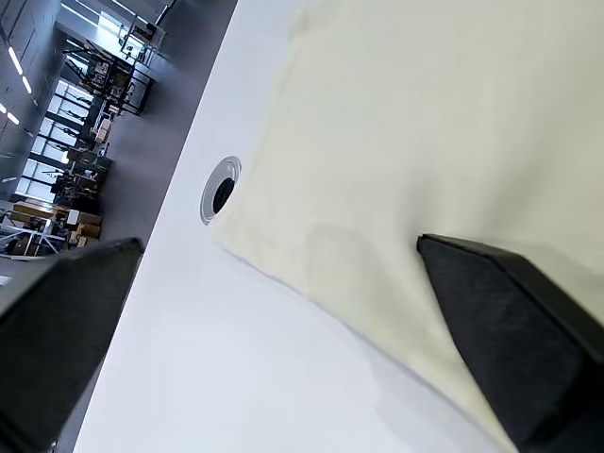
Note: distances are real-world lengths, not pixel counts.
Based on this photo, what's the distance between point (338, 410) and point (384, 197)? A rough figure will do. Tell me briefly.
It's about 8 cm.
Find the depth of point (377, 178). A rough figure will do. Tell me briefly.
Roughly 12 cm from the viewpoint.
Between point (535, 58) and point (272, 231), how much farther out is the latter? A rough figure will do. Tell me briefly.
About 8 cm.
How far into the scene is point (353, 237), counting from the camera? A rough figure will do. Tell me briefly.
12 cm from the camera.
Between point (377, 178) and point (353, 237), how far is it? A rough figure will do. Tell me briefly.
I'd say 3 cm.
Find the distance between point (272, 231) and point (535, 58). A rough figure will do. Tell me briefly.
That's roughly 14 cm.
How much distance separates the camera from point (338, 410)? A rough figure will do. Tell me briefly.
11 cm, roughly.
